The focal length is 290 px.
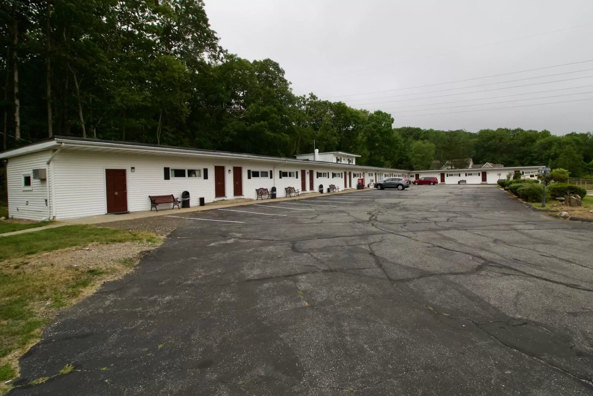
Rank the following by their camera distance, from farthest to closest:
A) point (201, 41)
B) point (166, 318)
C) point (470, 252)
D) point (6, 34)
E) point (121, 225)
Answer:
point (201, 41)
point (6, 34)
point (121, 225)
point (470, 252)
point (166, 318)

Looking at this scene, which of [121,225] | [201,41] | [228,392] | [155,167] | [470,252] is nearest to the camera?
[228,392]

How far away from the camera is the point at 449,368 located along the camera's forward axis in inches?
99.0

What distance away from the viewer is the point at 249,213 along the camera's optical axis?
1401 cm

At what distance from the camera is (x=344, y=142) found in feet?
200

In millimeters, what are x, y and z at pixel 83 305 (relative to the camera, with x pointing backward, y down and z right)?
(-3996, 1486, -2948)

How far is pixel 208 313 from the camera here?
11.9 feet

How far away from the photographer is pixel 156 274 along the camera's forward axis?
523cm

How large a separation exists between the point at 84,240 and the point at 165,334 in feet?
19.3

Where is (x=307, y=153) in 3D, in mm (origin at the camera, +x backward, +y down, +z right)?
(-53281, -8256, 2096)

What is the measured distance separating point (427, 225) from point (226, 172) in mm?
13582

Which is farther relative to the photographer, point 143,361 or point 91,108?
point 91,108

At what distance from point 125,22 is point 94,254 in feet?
89.7

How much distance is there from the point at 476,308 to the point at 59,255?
771 cm

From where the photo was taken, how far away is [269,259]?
5.97m

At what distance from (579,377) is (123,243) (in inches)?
332

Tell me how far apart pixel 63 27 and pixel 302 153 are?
116 feet

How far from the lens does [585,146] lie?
75500 millimetres

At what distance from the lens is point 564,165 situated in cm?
6444

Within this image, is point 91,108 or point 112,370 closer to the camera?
point 112,370

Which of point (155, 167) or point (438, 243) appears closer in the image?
point (438, 243)

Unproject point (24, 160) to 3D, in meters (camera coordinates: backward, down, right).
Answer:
(-12.91, -1.67, -12.17)

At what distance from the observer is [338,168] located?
113 ft
